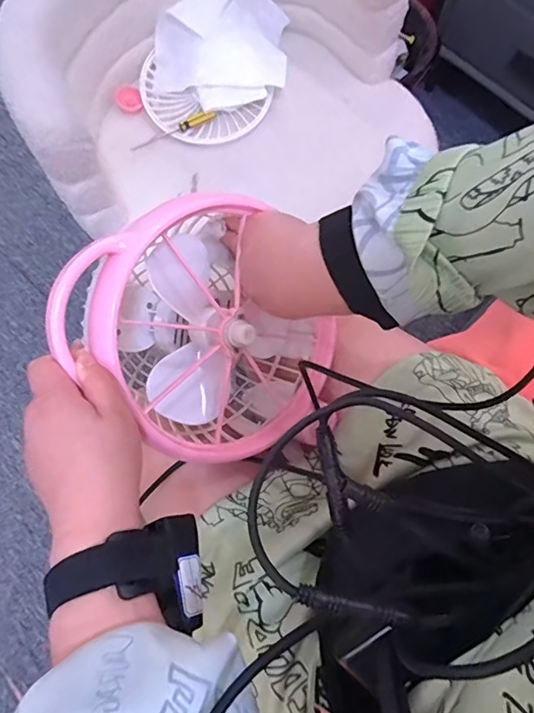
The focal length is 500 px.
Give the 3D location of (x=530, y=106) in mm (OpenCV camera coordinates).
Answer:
(545, -517, 1034)

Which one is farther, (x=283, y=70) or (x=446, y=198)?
(x=283, y=70)

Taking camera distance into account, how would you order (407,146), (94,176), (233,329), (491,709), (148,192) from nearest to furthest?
(491,709) < (407,146) < (233,329) < (94,176) < (148,192)

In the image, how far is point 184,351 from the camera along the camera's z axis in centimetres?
42.7

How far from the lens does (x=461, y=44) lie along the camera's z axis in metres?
1.037

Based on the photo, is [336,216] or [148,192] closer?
[336,216]

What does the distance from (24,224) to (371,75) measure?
0.813 m

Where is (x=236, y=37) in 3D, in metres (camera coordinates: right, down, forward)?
(-0.042, -0.433, 0.680)

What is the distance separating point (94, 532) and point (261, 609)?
0.183m

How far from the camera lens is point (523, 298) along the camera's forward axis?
0.927ft

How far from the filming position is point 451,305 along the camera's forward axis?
0.927 feet

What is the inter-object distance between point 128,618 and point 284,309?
0.717ft

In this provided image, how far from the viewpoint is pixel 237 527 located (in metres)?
0.422

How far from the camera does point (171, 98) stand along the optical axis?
70.6cm

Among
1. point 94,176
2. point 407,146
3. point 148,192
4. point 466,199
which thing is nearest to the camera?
point 466,199

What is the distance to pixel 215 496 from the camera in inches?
17.32

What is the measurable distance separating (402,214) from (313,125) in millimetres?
524

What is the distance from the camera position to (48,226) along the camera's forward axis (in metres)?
1.123

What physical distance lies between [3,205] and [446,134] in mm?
1066

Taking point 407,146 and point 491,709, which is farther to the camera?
point 407,146

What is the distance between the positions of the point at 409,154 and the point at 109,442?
244 mm

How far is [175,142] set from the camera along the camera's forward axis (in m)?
0.696

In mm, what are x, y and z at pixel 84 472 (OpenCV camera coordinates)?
(-106, 67, 292)
